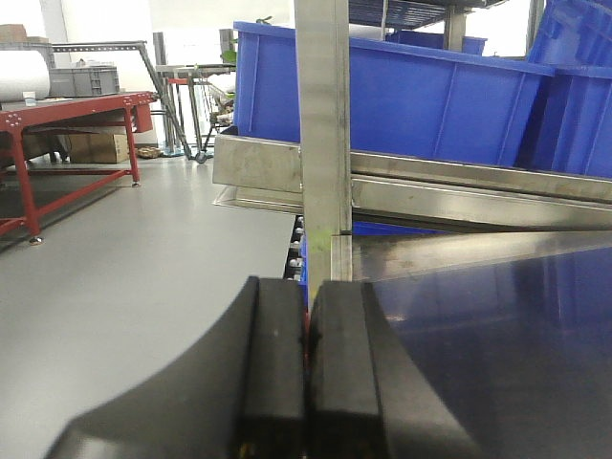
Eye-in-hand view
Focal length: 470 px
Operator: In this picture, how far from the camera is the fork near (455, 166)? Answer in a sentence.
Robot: I can't answer that: there isn't a fork in the photo.
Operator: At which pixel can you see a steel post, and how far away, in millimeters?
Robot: (323, 124), 573 mm
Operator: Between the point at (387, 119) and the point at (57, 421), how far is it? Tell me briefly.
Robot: About 1644 mm, straight-line.
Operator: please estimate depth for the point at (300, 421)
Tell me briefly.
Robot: Estimated at 73 mm.
